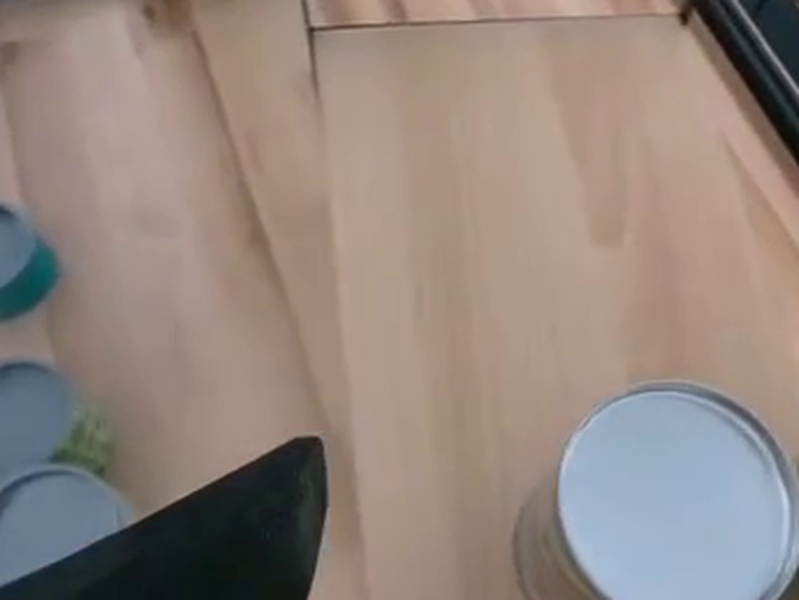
Question: how do i move the hand so it points straight at the can at <658, 540>, left/right and up/down
I need it in centimetres.
Answer: right by 2.9 / down by 6.5

Question: How much approach distance remains between the fingertips and the can at <658, 540>? I need it in centimetres. Number only.
Answer: 7.2

